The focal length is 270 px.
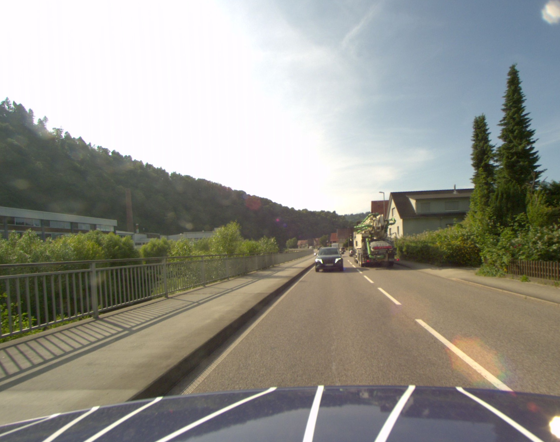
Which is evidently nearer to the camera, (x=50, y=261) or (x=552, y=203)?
(x=552, y=203)

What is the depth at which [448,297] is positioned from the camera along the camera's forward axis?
7.67 metres

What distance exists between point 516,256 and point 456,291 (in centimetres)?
313

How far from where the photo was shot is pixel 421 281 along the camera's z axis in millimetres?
11459

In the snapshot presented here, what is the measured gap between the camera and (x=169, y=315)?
260 inches

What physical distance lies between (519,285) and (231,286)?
35.5 feet

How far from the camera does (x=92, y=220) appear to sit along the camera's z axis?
7028 cm

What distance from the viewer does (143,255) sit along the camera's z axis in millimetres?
50054

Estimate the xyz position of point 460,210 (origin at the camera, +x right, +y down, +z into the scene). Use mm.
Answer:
(24261, -1548, 33188)

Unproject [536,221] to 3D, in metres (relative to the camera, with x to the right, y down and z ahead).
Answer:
(16.90, -0.07, 15.41)

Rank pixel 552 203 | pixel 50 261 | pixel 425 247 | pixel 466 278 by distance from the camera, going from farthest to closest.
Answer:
pixel 50 261, pixel 552 203, pixel 425 247, pixel 466 278

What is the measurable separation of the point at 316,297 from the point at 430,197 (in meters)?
33.0

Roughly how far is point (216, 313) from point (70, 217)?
72116mm

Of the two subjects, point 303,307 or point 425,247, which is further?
point 425,247

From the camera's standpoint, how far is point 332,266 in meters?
17.7

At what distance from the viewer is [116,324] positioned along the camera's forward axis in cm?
608

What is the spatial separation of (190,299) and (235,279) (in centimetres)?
629

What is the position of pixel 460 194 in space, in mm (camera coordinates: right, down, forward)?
(25901, -3930, 35640)

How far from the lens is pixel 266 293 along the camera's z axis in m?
9.03

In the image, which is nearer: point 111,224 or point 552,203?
point 552,203

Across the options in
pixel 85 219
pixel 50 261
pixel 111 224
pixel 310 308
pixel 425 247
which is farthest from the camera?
pixel 111 224

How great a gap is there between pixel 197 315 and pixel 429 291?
299 inches

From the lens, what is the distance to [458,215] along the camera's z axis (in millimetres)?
32600
